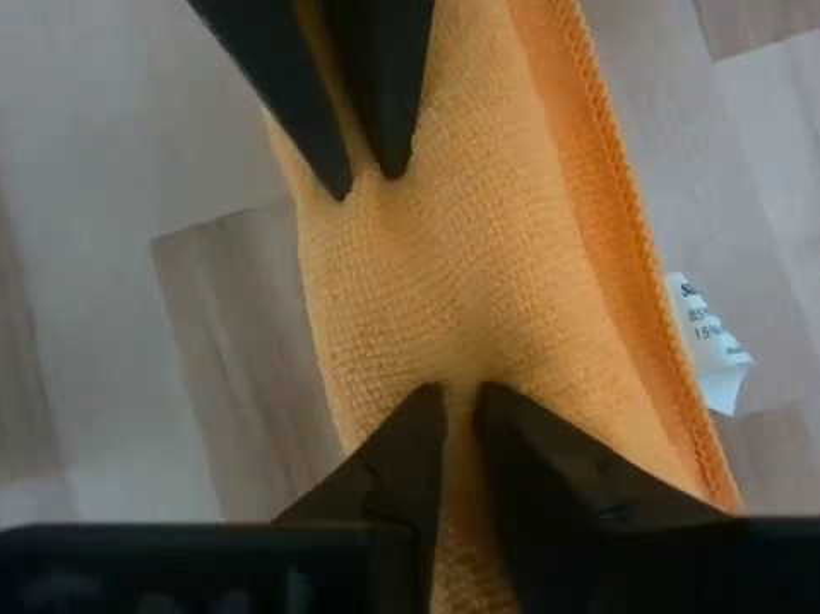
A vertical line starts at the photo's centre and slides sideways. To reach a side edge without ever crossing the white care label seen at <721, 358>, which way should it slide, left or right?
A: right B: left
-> B
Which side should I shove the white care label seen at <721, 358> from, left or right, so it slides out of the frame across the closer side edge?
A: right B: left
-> B
